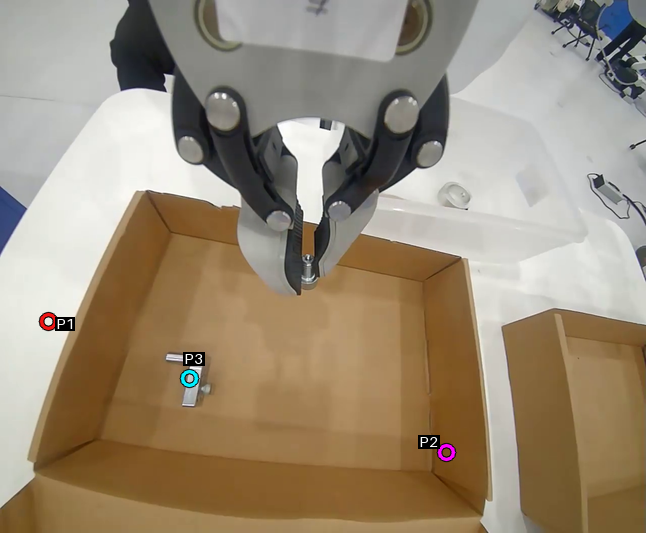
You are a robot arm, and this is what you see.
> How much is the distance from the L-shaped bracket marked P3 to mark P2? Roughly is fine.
24 cm.
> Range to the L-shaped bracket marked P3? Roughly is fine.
20 cm.
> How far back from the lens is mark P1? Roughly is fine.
22 cm.
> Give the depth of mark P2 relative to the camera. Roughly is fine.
21 cm.
